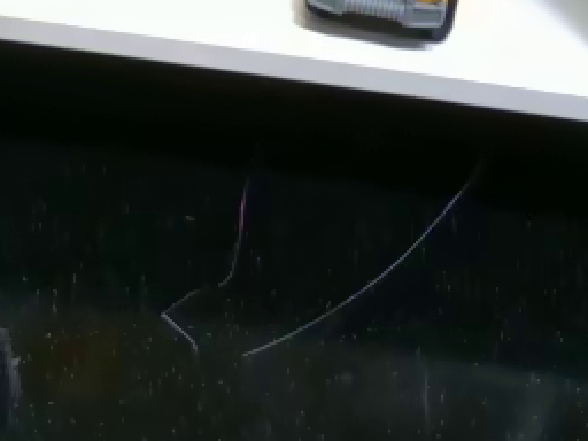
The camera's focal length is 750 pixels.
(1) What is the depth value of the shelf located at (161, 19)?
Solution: 30.6 centimeters
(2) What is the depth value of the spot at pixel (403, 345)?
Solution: 30.7 centimeters
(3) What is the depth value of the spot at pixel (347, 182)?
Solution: 38.8 centimeters
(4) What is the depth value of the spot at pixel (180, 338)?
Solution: 30.3 centimeters
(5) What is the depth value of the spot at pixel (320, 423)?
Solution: 27.7 centimeters
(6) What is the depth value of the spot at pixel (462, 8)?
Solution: 34.0 centimeters
